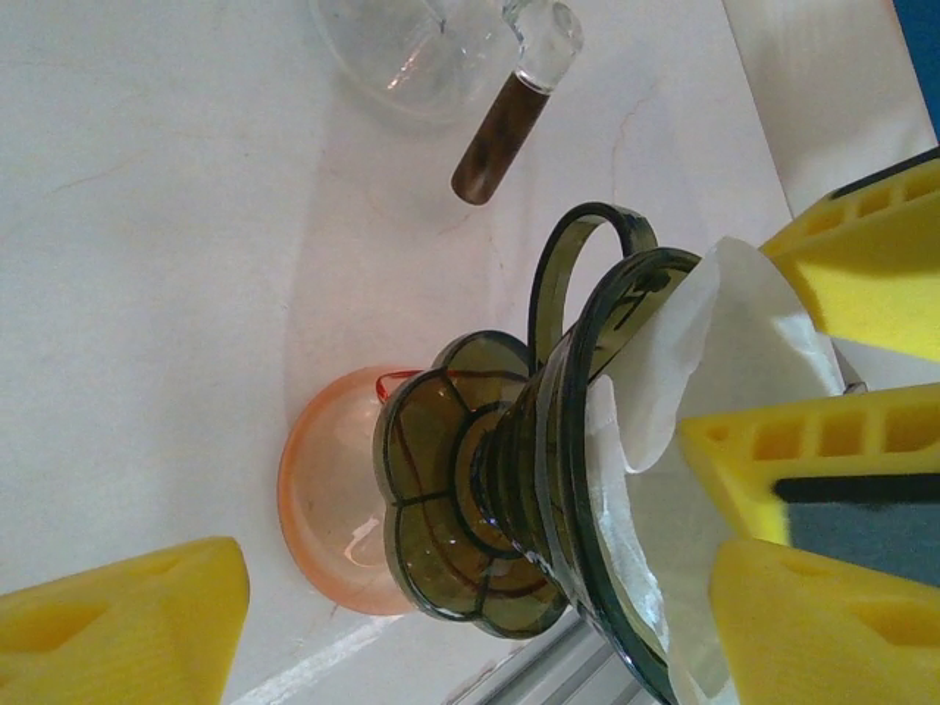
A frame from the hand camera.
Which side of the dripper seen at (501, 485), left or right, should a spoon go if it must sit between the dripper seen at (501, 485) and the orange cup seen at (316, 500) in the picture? left
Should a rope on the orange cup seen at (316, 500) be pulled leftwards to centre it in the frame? no
